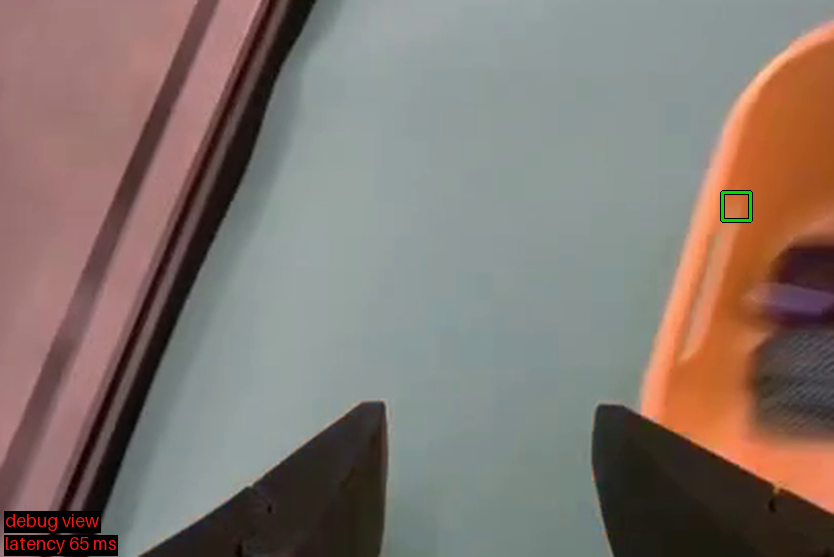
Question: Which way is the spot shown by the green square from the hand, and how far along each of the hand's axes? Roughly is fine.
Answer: right 3 in, then up 1 in, then forward 3 in

